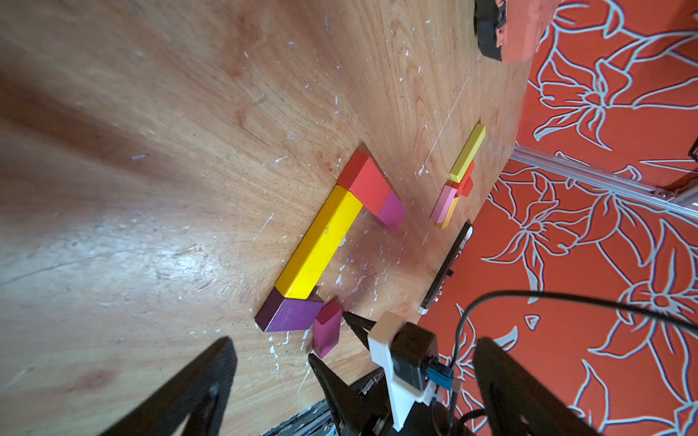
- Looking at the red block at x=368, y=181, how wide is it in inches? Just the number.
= 1.2
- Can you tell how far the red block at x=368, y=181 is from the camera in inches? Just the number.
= 8.0
